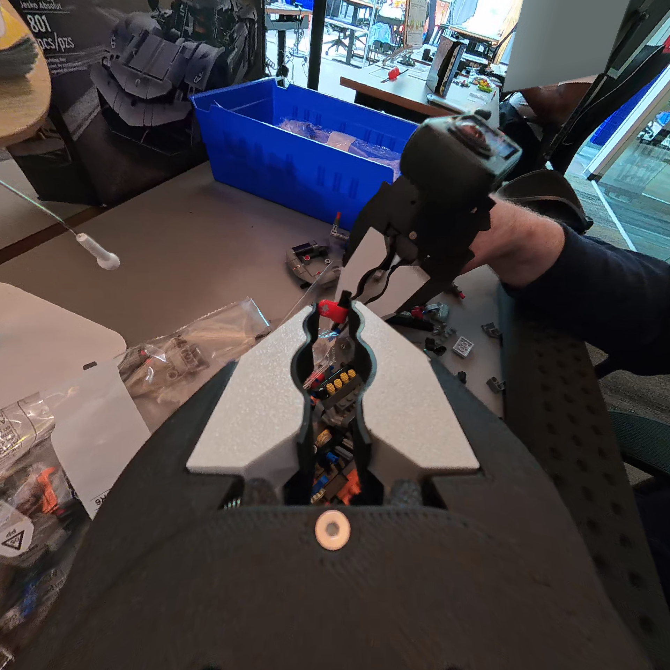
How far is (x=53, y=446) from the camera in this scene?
6.14 inches

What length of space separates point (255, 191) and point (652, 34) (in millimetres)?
1704

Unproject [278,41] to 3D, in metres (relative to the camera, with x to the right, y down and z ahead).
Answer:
(-0.559, -2.929, 2.807)

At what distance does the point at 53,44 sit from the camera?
255mm

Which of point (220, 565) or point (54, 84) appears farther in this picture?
point (54, 84)

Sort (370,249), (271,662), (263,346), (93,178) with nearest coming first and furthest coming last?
(271,662) < (263,346) < (370,249) < (93,178)

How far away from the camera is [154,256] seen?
1.037ft

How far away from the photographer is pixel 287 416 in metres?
0.075

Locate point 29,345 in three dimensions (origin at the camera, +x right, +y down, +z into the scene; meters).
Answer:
(-0.246, 0.009, 0.226)

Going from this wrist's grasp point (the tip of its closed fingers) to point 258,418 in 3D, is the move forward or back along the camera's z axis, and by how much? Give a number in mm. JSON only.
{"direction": "back", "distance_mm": 77}

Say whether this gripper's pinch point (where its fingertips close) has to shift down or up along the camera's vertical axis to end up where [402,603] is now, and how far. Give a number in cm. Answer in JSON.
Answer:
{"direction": "down", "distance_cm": 5.5}

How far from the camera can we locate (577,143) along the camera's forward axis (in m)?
1.480

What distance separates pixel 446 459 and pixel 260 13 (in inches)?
27.22

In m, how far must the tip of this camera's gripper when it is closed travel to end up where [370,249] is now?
0.100

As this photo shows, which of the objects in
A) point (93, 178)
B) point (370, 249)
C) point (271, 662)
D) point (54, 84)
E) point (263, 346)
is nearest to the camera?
point (271, 662)

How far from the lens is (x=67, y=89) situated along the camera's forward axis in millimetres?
276

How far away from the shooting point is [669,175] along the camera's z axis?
9.928 ft

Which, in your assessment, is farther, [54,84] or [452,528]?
[54,84]

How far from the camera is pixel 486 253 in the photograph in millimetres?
261

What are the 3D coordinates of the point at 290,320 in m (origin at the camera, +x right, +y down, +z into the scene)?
(-0.019, -0.006, 0.116)

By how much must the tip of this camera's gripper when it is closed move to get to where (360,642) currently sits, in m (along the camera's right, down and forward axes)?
(0.003, 0.057, -0.114)

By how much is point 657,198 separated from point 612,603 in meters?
4.708

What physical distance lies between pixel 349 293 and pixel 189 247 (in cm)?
27.3

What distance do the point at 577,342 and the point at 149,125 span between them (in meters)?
0.588

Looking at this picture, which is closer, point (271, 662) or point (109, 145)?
point (271, 662)

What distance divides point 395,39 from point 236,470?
6.236 metres

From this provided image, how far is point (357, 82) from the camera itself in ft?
4.294
